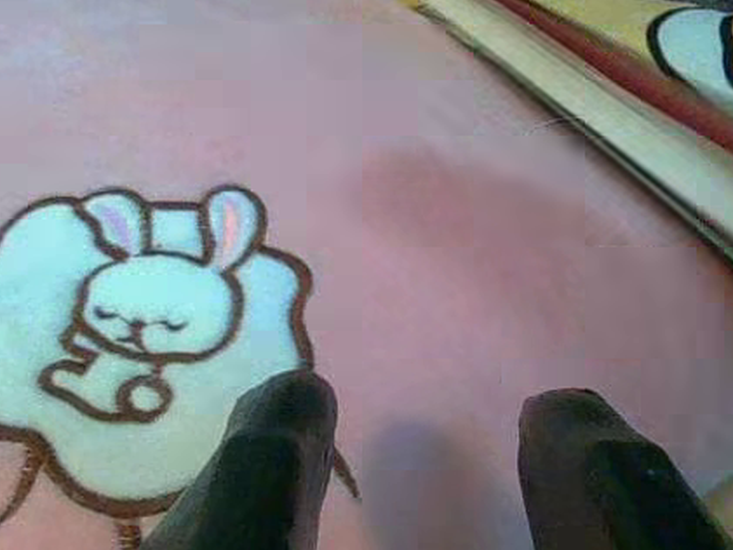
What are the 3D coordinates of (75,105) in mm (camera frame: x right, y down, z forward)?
(-78, -45, 195)

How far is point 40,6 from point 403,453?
0.194m

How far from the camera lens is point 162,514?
0.125 metres

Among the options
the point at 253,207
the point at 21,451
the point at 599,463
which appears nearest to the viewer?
the point at 599,463

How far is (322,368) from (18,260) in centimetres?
7.5

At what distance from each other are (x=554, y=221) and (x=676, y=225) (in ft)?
0.112

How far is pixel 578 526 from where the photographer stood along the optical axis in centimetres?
7.5

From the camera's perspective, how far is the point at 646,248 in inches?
7.02

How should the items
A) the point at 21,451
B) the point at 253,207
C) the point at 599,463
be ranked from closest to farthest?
the point at 599,463 → the point at 21,451 → the point at 253,207

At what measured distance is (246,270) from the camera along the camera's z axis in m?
0.158

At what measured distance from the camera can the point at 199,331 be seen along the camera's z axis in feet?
0.485

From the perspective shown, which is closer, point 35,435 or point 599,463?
point 599,463

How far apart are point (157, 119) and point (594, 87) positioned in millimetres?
120

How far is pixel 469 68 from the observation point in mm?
223

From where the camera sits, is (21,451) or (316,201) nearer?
(21,451)

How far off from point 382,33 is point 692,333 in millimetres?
131

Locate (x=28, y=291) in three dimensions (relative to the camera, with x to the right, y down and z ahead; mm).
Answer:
(-74, 4, 157)

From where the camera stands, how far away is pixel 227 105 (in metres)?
0.193

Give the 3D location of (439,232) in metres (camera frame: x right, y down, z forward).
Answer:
(0.017, -0.010, 0.169)

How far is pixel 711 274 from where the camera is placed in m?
0.179

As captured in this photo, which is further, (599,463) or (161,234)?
(161,234)

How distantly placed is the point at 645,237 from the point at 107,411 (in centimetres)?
13.3

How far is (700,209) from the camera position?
180 mm
